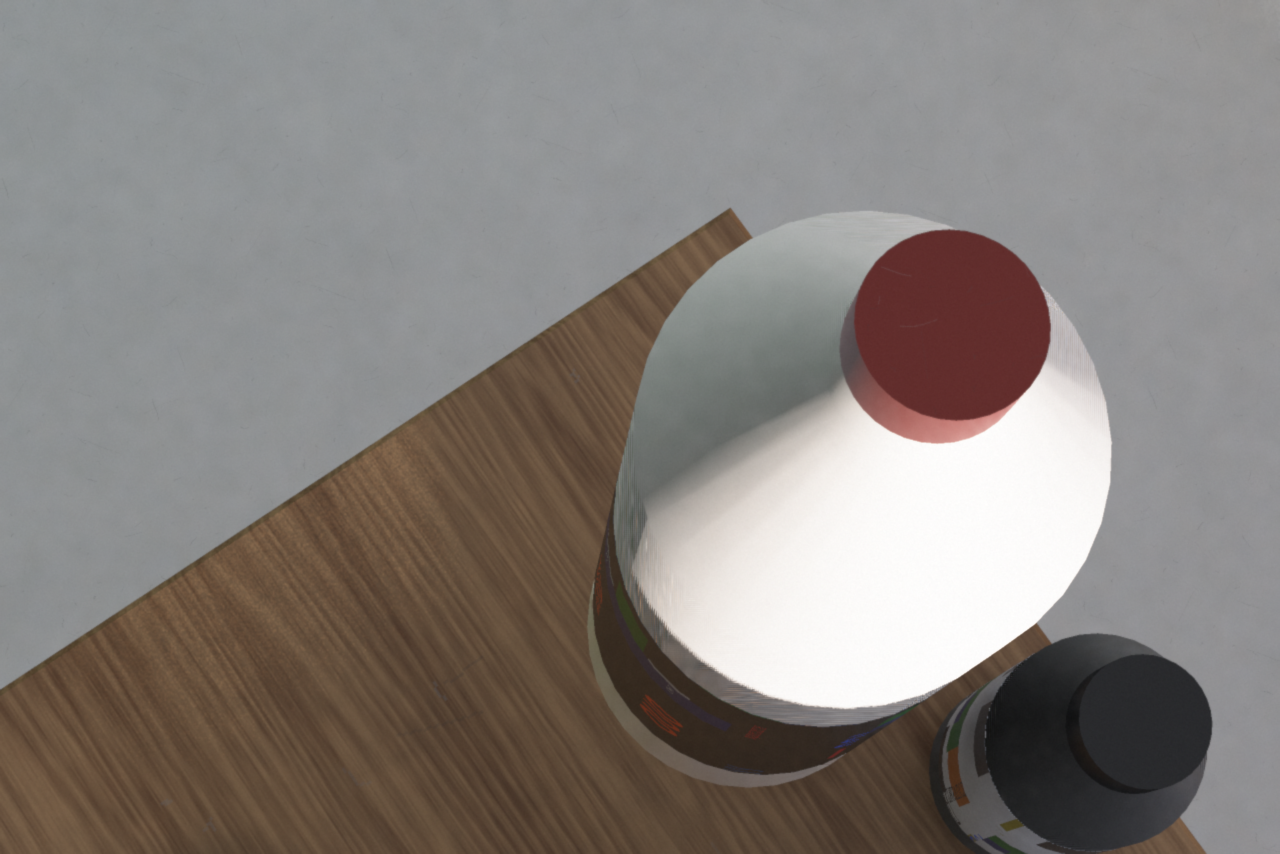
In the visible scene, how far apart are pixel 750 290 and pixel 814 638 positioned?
0.204 ft

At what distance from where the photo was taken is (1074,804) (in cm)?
55.4

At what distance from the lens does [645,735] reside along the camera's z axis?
631 mm

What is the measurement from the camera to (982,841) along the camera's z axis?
631 millimetres

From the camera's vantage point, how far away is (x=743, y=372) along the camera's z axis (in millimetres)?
407

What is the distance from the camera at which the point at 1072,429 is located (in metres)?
0.416

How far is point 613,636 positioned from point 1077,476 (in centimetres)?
17.5

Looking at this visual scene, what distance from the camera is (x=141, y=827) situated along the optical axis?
0.642 m

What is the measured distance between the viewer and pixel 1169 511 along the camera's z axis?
5.009 feet

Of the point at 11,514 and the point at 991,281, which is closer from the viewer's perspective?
the point at 991,281

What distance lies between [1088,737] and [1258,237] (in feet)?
3.620

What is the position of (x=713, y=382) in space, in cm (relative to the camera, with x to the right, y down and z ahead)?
(1.3, -0.8, 41.5)

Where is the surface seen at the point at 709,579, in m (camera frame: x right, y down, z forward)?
(0.012, 0.027, 0.425)

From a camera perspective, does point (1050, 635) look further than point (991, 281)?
Yes

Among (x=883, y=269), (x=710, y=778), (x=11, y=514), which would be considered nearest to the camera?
(x=883, y=269)

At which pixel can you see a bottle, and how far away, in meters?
[840, 492], 0.393 meters

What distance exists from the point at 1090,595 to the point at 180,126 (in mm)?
655

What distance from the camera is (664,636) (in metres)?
0.490
